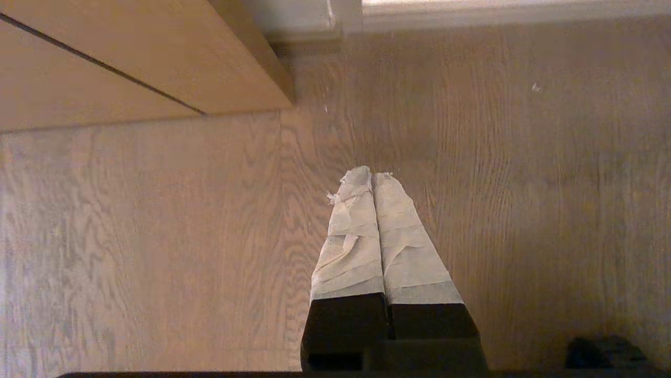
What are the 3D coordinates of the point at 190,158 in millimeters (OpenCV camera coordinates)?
(-262, -63, 603)

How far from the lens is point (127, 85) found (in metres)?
0.391

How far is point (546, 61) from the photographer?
561 mm

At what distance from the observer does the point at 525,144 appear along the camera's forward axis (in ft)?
1.857

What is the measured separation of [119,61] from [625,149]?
0.725m

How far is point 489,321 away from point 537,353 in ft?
0.308

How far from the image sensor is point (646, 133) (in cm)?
55.3

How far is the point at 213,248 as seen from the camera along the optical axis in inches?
23.82

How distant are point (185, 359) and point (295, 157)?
1.379 feet

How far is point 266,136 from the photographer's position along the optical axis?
1.950ft

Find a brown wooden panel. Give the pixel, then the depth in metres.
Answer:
(131, 63), 0.329 metres

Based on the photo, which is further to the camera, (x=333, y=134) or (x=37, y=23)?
(x=333, y=134)

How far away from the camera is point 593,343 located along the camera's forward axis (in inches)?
19.29

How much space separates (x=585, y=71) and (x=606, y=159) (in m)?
0.151

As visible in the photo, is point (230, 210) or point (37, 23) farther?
point (230, 210)

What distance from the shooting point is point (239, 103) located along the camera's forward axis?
521 millimetres

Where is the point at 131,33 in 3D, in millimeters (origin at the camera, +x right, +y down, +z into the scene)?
(-165, -129, 270)
